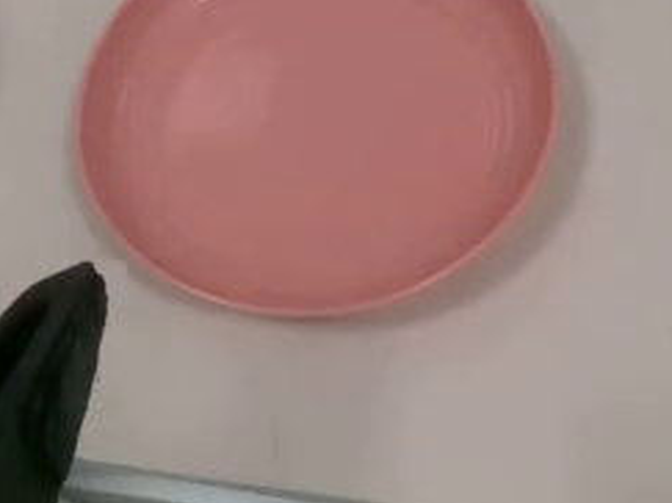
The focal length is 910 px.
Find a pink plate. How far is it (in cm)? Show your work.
Pixel: (322, 95)
Edge pixels: (83, 83), (550, 141)
Span in pixels = √((550 − 83)² + (141 − 83)²) = 471 px
Real span ≈ 17.0 cm
Depth = focal length × real span / span in pixels = 910 × 17.0 / 471 = 32.8 cm
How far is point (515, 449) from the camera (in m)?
0.290
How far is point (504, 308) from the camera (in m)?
0.308
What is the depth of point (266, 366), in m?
0.307
